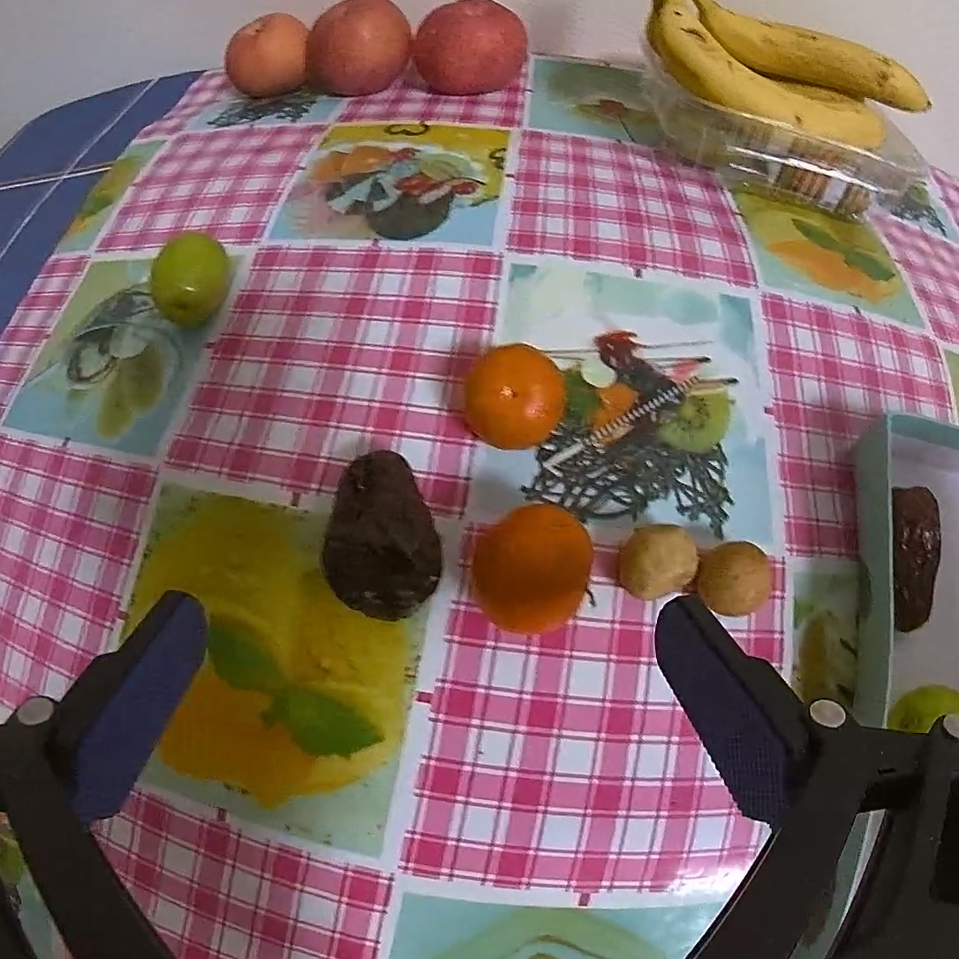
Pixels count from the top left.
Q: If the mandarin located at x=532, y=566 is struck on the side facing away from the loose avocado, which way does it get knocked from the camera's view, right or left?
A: Left
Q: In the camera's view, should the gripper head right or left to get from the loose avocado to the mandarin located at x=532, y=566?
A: Right
